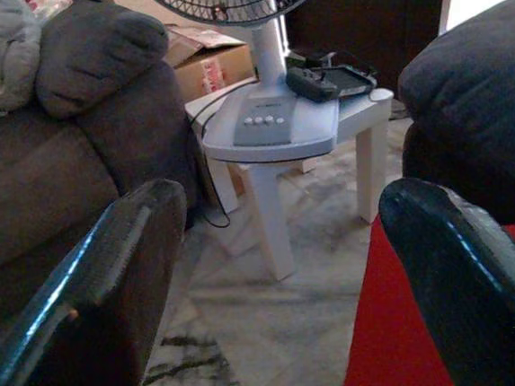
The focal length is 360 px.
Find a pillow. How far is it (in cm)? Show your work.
Location: (98, 45)
Edge pixels: (36, 88), (141, 14)
Span in the image = sqrt((141 - 36)**2 + (88 - 14)**2) = 128 px
True span ~ 23.7 cm
Distance from the camera = focal length * true span / span in the image = 360 * 23.7 / 128 = 66.7 cm
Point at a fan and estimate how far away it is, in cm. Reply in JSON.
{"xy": [263, 123], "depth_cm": 60.3}
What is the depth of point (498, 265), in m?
0.061
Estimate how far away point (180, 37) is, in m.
0.946
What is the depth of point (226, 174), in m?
0.927
